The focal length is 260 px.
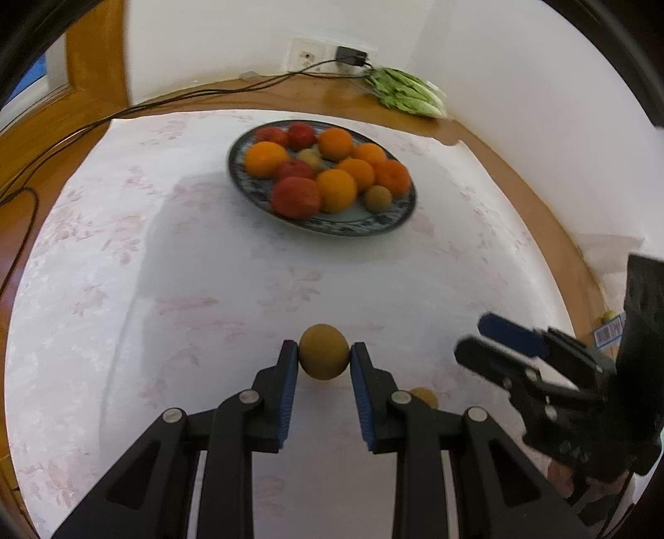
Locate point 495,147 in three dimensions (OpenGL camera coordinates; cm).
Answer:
(47.8, 37.2, -50.4)

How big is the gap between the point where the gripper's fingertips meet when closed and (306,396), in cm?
3.0

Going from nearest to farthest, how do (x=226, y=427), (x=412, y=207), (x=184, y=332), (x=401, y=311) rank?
(x=226, y=427) → (x=184, y=332) → (x=401, y=311) → (x=412, y=207)

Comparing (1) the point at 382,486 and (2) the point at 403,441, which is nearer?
(2) the point at 403,441

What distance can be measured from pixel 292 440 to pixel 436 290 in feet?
0.507

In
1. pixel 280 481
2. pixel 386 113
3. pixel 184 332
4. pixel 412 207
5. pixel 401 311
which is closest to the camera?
pixel 280 481

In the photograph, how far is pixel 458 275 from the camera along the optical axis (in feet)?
0.688

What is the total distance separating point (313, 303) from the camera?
0.529 ft

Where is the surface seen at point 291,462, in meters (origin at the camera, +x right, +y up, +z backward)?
(-0.016, -0.096, -0.111)

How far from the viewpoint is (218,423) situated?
0.208 ft

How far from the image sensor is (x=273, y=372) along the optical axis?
0.306 feet

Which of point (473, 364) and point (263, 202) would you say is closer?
point (473, 364)

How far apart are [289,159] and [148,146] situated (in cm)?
17.9

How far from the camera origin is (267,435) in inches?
2.60

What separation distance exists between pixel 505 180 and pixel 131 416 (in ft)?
2.159

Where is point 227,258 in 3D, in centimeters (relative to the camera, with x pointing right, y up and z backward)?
(-6.3, 1.6, -16.1)

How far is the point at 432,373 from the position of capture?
0.157m

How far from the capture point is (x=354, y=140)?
0.257m

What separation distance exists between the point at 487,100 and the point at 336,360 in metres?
0.763

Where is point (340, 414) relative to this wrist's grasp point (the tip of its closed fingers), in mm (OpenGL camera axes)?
(11, -40, 0)

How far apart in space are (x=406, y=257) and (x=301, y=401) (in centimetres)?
13.9

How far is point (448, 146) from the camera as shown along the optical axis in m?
0.380

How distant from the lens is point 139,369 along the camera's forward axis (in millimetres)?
112

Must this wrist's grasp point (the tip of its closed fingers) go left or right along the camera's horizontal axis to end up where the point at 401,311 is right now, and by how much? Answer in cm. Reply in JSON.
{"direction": "right", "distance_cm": 5.7}

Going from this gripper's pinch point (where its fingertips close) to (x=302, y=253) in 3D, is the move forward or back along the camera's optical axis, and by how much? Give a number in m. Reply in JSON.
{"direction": "forward", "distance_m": 0.047}

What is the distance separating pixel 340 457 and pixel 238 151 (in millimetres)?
243

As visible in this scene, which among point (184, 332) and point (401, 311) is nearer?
point (184, 332)
